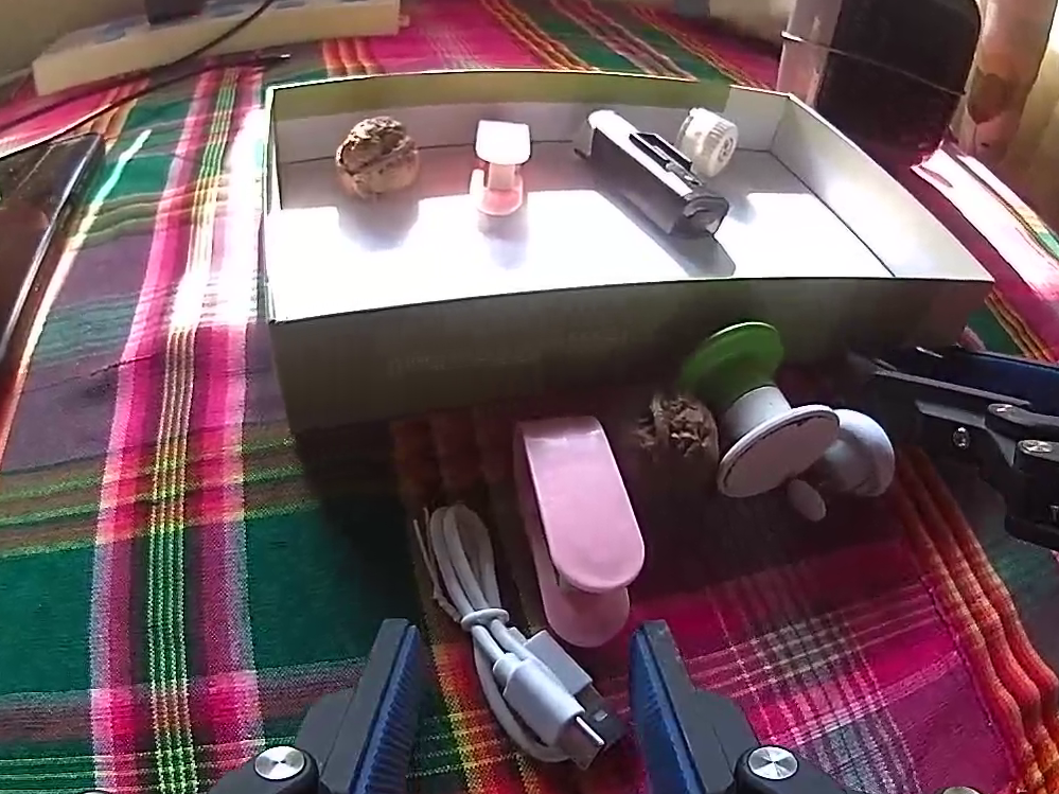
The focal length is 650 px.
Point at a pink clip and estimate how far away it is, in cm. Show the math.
Pixel: (579, 519)
Endpoints: (557, 419), (608, 640)
Span in pixels = √((608 - 557)² + (640 - 419)²) = 227 px
Actual span ≈ 4.7 cm
Depth = focal length × actual span / span in pixels = 650 × 4.7 / 227 = 13.5 cm
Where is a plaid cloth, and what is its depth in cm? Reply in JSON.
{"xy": [120, 586], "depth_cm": 12.6}
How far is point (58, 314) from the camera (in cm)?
17.3
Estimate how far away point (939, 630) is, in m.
0.143
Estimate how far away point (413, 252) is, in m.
0.200
